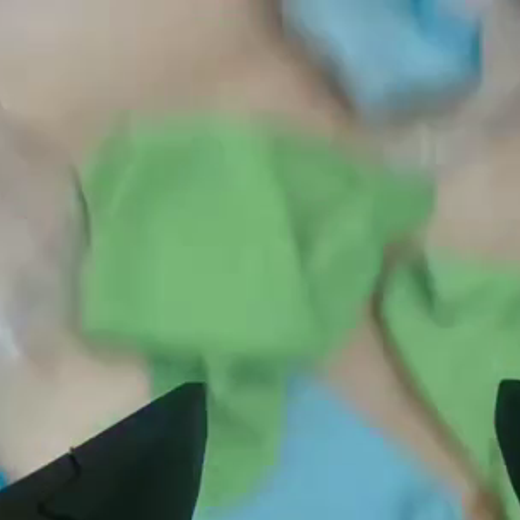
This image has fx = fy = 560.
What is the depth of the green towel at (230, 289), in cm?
32.1
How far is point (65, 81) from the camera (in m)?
0.361
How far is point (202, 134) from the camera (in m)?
0.327
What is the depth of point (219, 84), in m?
0.394
